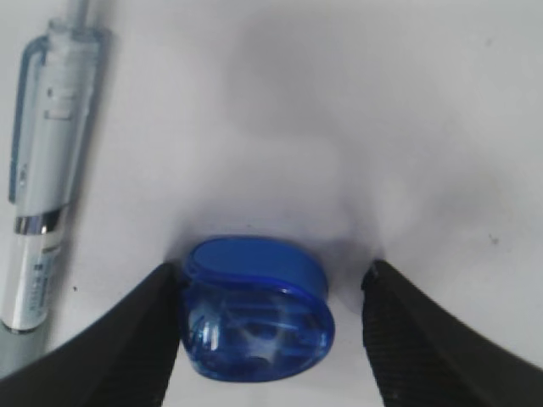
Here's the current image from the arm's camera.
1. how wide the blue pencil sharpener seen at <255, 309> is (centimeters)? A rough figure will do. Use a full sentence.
Side to side, the width of the blue pencil sharpener seen at <255, 309> is about 4 centimeters.
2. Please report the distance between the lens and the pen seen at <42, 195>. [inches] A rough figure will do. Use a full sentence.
Looking through the camera, the pen seen at <42, 195> is about 4 inches away.
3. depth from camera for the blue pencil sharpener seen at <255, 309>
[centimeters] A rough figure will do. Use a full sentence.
The camera is separated from the blue pencil sharpener seen at <255, 309> by 10 centimeters.
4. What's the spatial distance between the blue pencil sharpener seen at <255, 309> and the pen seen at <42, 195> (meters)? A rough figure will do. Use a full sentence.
A straight line from the blue pencil sharpener seen at <255, 309> to the pen seen at <42, 195> would be 0.06 meters long.
